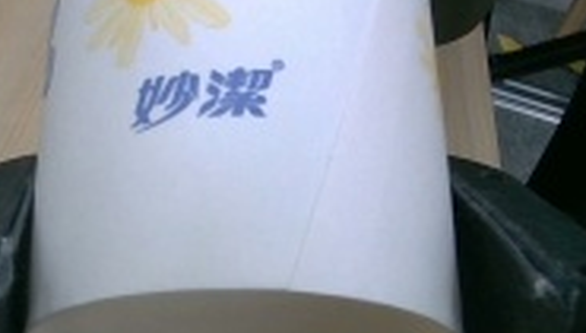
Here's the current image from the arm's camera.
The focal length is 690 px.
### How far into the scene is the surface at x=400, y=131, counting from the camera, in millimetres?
The depth is 71mm.

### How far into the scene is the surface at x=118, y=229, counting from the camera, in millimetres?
The depth is 62mm.

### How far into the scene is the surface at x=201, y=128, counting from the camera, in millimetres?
The depth is 64mm.

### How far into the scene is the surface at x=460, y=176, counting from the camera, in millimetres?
The depth is 88mm.

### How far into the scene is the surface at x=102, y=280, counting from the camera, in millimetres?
The depth is 61mm.

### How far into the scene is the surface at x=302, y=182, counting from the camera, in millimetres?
The depth is 62mm.

